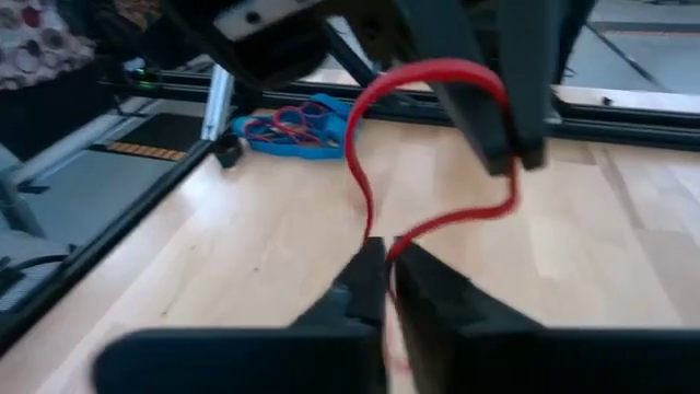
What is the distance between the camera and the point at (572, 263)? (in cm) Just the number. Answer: 30.3
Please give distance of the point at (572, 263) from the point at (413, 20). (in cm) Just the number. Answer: 30.5
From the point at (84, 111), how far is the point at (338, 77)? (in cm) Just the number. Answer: 222.4
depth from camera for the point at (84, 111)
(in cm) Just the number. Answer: 214.6
